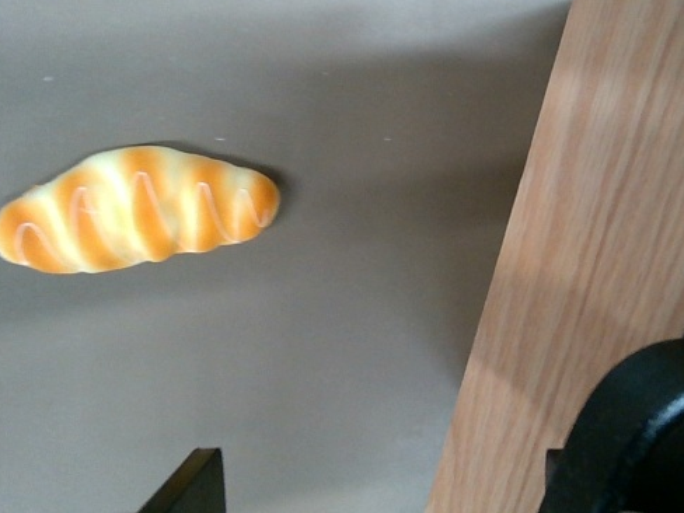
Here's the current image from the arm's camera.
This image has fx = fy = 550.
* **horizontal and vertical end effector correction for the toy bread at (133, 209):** Left: 5.0 inches, up: 2.2 inches
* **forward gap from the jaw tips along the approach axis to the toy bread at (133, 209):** 4.5 inches
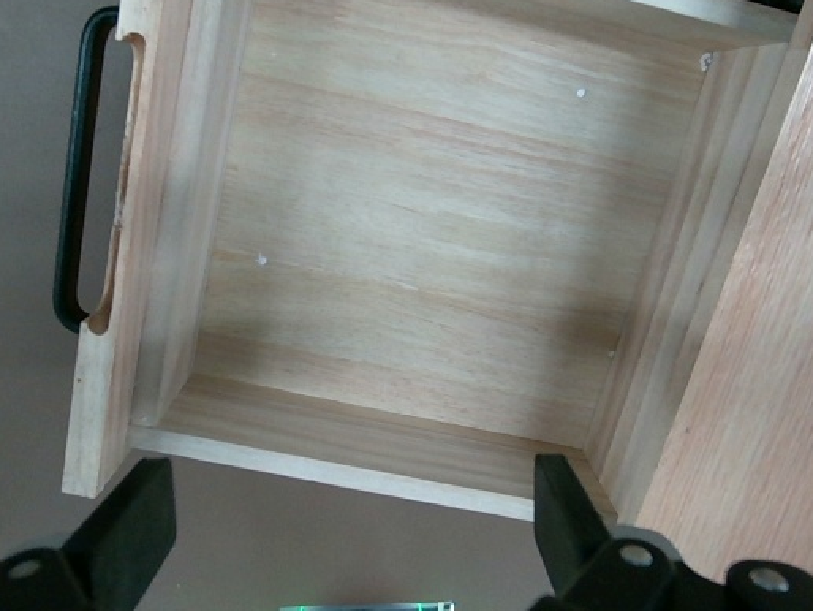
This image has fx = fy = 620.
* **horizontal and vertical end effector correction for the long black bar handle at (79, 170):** Left: 5.8 inches, up: 2.5 inches
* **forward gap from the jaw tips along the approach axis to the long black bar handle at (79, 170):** 6.3 inches
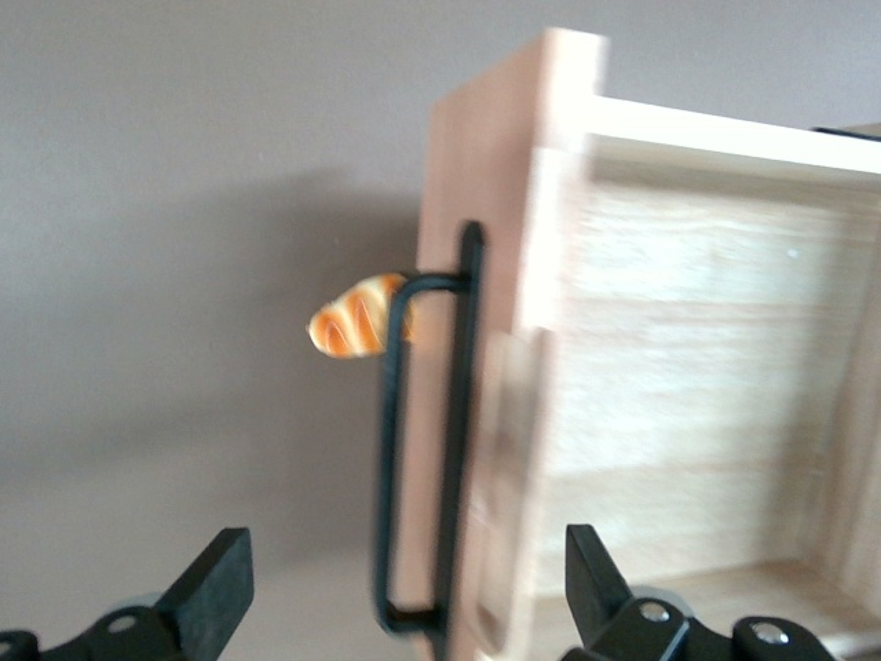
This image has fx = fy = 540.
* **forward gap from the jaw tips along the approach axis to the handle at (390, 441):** 2.5 inches
